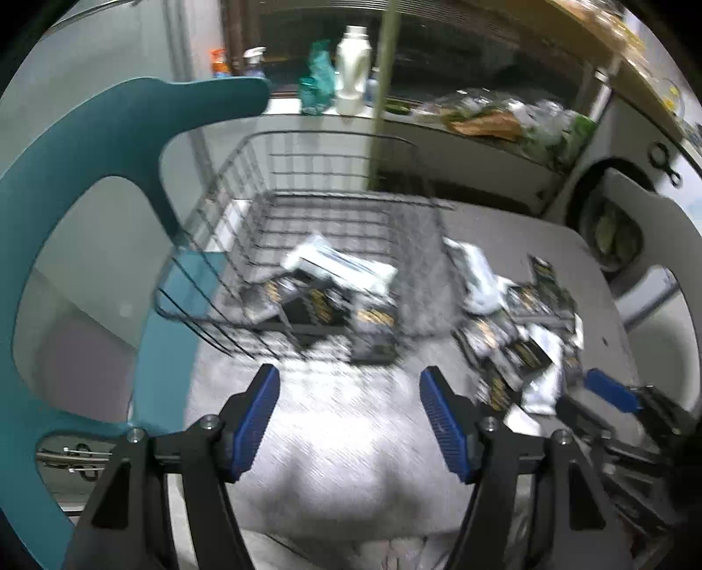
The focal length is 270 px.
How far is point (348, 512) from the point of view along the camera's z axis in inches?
7.60

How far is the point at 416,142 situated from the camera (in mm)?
802

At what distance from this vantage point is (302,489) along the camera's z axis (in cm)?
20.3

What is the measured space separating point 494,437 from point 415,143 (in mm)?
963

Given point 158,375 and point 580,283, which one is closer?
point 158,375

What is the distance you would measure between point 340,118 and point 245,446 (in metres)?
0.94

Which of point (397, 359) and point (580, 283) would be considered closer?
point (397, 359)

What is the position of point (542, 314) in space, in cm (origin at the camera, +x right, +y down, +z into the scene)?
(24.7, 1.8, 27.8)

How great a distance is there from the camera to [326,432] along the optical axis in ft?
0.77

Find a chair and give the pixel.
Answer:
(88,184)

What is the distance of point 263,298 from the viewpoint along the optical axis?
0.27 metres

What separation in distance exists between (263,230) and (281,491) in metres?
0.33

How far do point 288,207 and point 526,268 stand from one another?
391 millimetres

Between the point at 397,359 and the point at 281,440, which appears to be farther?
the point at 397,359

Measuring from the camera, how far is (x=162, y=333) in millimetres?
322

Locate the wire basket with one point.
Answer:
(307, 206)

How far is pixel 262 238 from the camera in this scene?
1.177ft

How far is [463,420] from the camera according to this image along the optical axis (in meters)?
0.08

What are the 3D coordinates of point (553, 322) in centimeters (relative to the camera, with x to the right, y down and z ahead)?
(27.2, 3.0, 28.3)
